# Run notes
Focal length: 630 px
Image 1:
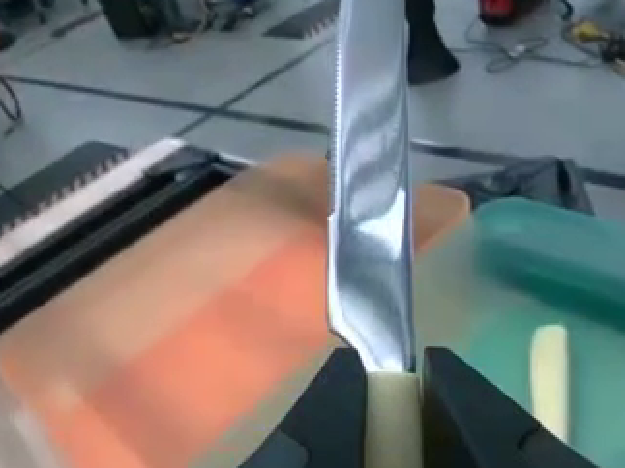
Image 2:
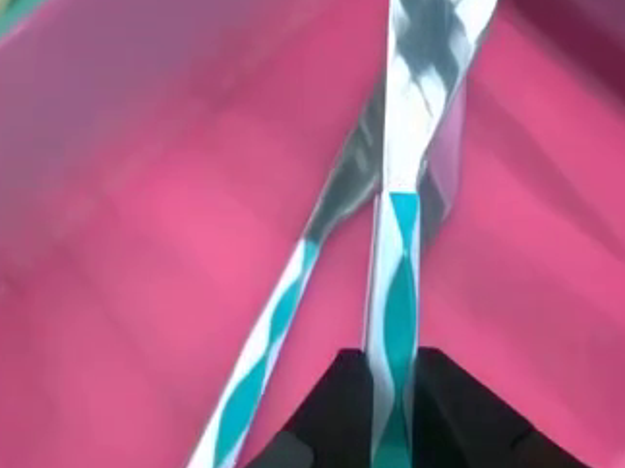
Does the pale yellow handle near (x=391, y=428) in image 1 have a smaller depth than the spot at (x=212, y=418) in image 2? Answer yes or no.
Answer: yes
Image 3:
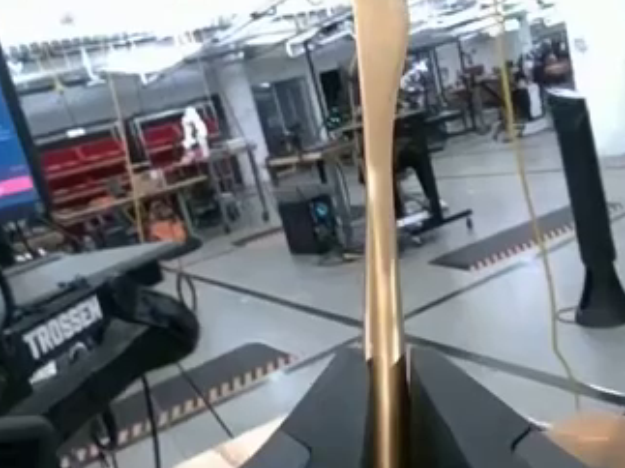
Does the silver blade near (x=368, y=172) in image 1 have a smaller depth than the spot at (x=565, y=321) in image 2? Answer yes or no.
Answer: yes
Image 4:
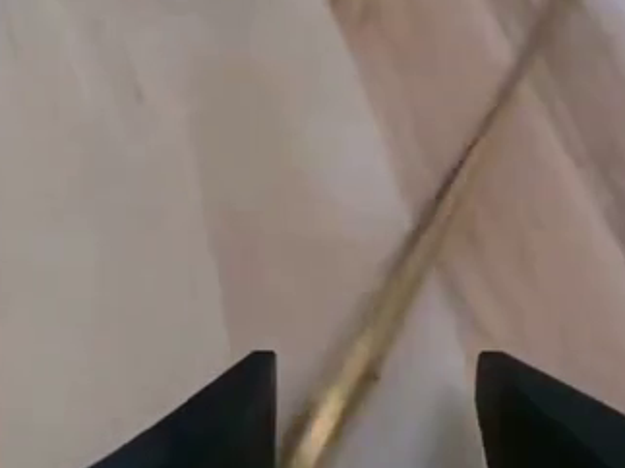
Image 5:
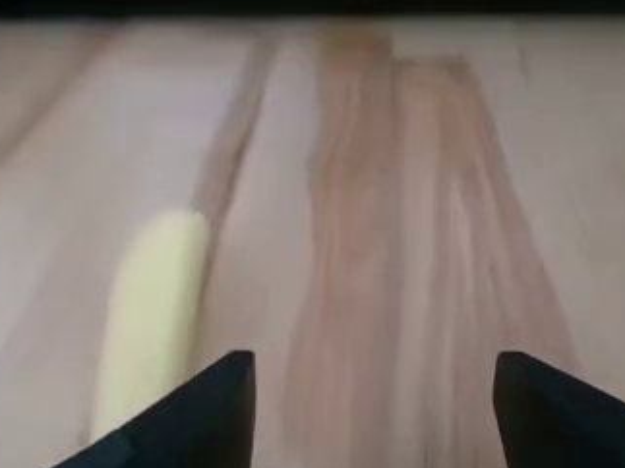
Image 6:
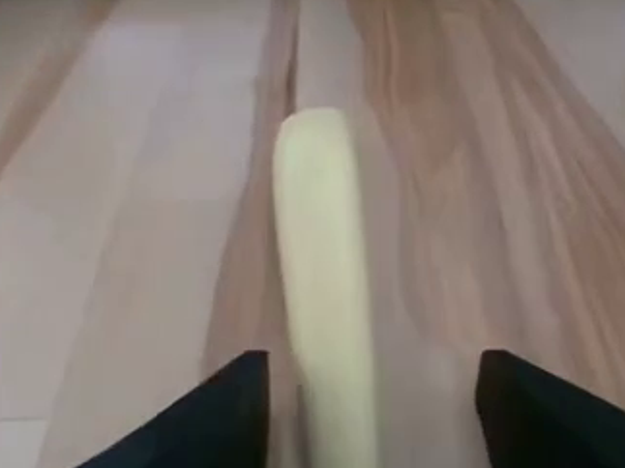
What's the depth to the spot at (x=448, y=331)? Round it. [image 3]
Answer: 3.1 m
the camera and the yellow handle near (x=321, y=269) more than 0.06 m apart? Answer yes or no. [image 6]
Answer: yes
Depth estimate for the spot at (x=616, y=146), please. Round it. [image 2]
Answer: 0.2 m
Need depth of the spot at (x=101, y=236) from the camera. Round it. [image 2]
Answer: 0.2 m
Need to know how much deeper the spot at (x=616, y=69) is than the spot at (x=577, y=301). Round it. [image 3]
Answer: 1.9 m
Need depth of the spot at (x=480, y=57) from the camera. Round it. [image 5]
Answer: 0.2 m
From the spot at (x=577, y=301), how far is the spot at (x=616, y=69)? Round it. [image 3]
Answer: 2.7 m
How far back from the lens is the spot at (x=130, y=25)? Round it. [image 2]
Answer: 0.2 m
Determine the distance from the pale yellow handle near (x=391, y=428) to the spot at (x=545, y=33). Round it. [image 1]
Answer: 3.1 m
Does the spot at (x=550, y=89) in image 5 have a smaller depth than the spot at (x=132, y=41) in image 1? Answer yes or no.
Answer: yes
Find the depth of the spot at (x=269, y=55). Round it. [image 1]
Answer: 3.6 m
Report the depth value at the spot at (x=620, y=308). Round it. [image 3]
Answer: 2.7 m
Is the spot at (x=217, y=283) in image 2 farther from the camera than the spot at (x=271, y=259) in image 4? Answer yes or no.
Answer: yes
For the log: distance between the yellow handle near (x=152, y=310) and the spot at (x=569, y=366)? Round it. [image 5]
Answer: 0.1 m
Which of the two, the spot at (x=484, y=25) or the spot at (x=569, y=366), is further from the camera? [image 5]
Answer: the spot at (x=484, y=25)
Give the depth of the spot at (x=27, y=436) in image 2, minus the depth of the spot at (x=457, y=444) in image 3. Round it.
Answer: 0.1 m
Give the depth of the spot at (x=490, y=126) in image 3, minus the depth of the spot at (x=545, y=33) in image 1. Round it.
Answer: 3.0 m
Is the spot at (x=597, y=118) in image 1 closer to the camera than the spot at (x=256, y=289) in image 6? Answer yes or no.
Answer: no
